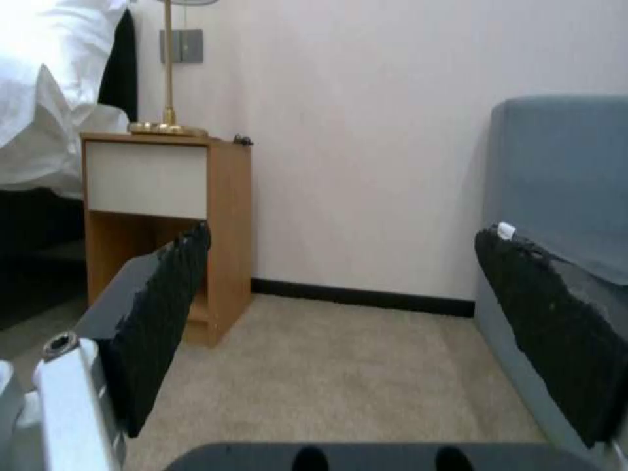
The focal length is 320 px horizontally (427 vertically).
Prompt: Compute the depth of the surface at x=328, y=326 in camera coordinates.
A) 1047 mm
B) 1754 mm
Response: A)

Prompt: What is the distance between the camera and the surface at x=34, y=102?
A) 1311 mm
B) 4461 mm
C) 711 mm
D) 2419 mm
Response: C)

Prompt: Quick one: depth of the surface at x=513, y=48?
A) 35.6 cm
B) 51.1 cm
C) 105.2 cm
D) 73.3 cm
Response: C)

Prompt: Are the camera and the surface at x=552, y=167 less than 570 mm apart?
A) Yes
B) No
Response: B)

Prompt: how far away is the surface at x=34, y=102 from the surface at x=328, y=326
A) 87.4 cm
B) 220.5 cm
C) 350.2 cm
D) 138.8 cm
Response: A)

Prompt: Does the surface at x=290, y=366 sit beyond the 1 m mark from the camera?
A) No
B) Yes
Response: A)

